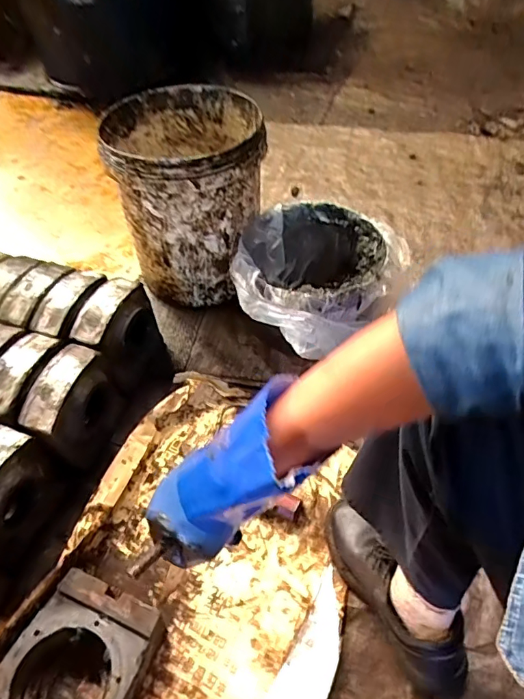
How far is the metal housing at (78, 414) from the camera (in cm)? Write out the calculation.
Endpoints: (104, 360), (48, 444)
Actual span ≈ 17.1 cm
Apparent span = √((104 - 48)² + (444 - 360)²) = 101 px
Focal length ≈ 470 px
Distance from the camera = focal length × actual span / apparent span = 470 × 17.1 / 101 = 79.6 cm
